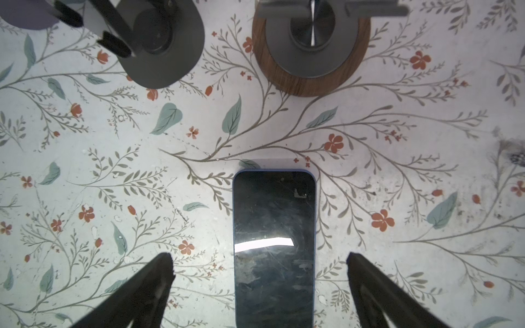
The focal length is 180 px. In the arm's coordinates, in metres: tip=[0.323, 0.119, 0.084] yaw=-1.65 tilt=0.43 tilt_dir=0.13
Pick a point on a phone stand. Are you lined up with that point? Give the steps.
Phone stand: at (311, 48)
Spot straight below the gripper: (268, 220)
Gap right in the picture ≈ 0.033 m
Gap up in the picture ≈ 0.131 m
Picture right, in the arm's axes = (cos(yaw), sin(yaw)) = (cos(-1.65), sin(-1.65)) = (-0.079, -0.997)
Picture up, in the arm's axes = (-sin(yaw), cos(yaw)) = (0.997, -0.079)
Move = gap right * picture right + gap up * picture up = 0.033 * (-0.079, -0.997) + 0.131 * (0.997, -0.079) = (0.128, -0.043) m
New position = tip + move = (0.323, 0.119) + (0.128, -0.043) = (0.451, 0.076) m
Length of the move = sqrt(0.128^2 + (-0.043)^2) = 0.135 m
Lined up (within 0.02 m)? 0.135 >= 0.02, so no
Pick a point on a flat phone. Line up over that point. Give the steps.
Flat phone: at (274, 241)
Spot straight below the gripper: (268, 220)
Gap right in the picture ≈ 0.005 m
Gap up in the picture ≈ -0.019 m
Picture right, in the arm's axes = (cos(yaw), sin(yaw)) = (cos(-1.65), sin(-1.65)) = (-0.079, -0.997)
Picture up, in the arm's axes = (-sin(yaw), cos(yaw)) = (0.997, -0.079)
Move = gap right * picture right + gap up * picture up = 0.005 * (-0.079, -0.997) + (-0.019) * (0.997, -0.079) = (-0.019, -0.003) m
New position = tip + move = (0.323, 0.119) + (-0.019, -0.003) = (0.304, 0.116) m
Length of the move = sqrt((-0.019)^2 + (-0.003)^2) = 0.019 m
Lined up already (within 0.02 m)? 0.019 < 0.02, so yes
